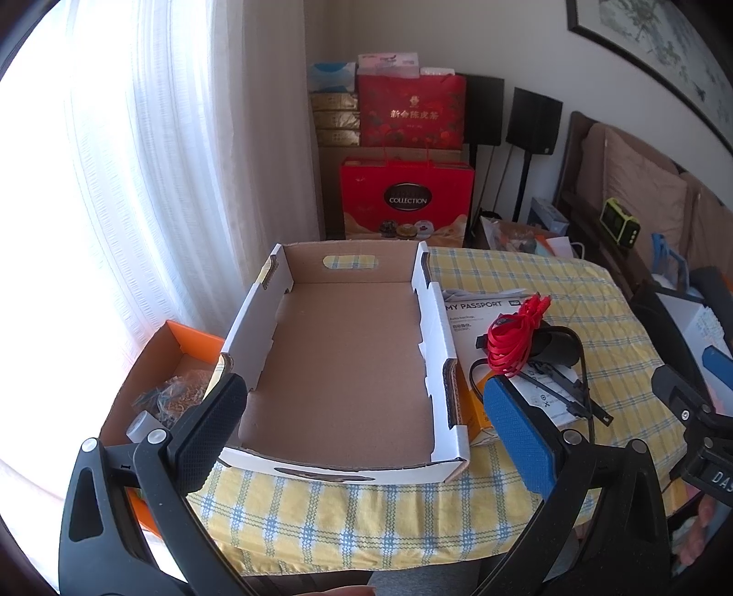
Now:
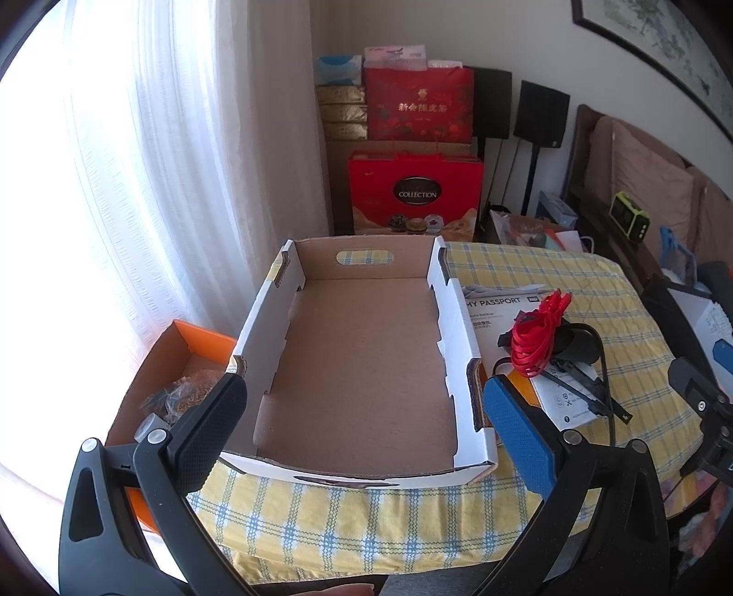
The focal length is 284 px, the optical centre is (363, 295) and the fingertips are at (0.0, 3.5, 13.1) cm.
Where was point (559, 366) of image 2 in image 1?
[537, 368]
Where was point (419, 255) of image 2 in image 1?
[404, 259]
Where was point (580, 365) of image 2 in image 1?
[560, 367]
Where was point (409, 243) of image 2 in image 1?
[394, 248]
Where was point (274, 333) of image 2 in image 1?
[261, 334]
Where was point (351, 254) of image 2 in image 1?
[338, 258]
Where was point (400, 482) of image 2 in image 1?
[376, 476]
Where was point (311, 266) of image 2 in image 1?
[299, 269]
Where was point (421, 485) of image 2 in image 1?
[398, 481]
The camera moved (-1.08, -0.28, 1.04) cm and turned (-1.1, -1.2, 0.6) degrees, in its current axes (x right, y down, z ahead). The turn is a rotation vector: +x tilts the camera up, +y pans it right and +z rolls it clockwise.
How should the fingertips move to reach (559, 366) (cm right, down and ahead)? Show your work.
In image 1: (537, 368)
Lens distortion: too large to triangulate
Depth ≈ 19.1 cm
Right of the camera ≈ 16.4 cm
Down from the camera ≈ 6.0 cm
Offset = (right, down, depth) - fingertips = (16.4, 6.0, 19.1) - (0.0, 3.5, 13.1) = (16.4, 2.5, 6.0) cm
Is that point where the fingertips would close? no
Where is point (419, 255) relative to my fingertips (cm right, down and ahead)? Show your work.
In image 1: (404, 259)
Lens distortion: small
With the camera's turn undone = (404, 259) rotated by (1.1, 1.2, -0.6) degrees = (410, 253)
Shift in x = 410 - 419 = -9 px, too small to triangulate
Depth ≈ 33.1 cm
Right of the camera ≈ 6.7 cm
Down from the camera ≈ -4.8 cm
Offset = (right, down, depth) - fingertips = (6.7, -4.8, 33.1) - (0.0, 3.5, 13.1) = (6.7, -8.3, 20.0) cm
Is that point where the fingertips would close? no
